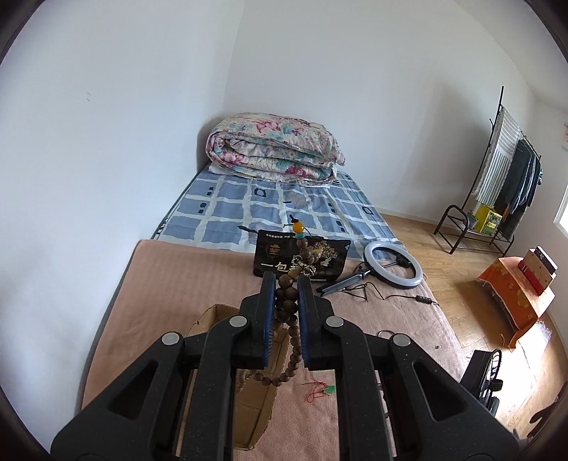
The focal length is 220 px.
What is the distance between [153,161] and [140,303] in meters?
0.416

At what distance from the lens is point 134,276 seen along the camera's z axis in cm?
45.2

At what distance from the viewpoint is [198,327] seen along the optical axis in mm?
363

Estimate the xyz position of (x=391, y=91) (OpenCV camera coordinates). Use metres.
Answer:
(0.830, -1.027, 1.329)

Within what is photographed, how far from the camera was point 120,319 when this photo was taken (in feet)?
1.145

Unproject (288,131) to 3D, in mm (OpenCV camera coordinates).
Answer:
(19, -465, 1037)

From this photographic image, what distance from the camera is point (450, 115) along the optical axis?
1.401m

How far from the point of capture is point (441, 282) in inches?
47.60

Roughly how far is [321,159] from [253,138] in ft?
1.228

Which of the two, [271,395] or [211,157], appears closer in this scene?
[271,395]

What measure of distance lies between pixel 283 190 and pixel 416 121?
4.498ft

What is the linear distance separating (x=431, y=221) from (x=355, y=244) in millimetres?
1797

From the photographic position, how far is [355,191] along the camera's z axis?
4.427 feet

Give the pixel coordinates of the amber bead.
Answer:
(297, 226)

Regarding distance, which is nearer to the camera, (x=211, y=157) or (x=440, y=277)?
(x=211, y=157)

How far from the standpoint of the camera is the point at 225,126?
0.971m

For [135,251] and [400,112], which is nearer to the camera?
[135,251]

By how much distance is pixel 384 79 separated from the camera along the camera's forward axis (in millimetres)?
1282
